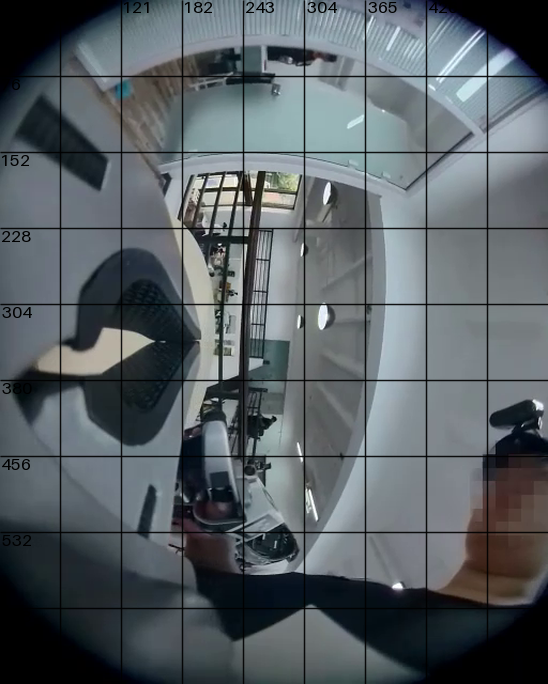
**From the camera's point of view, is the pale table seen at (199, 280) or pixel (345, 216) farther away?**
Pixel (345, 216).

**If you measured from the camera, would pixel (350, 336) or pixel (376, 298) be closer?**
Pixel (376, 298).

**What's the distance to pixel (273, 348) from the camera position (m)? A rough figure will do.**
6.9 metres.

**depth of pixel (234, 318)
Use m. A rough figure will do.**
6.9 metres.

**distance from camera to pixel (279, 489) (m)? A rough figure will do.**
5.1 metres.

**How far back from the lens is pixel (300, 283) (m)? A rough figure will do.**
6.4 metres.

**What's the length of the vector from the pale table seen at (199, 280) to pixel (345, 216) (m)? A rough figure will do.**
5.0 metres.

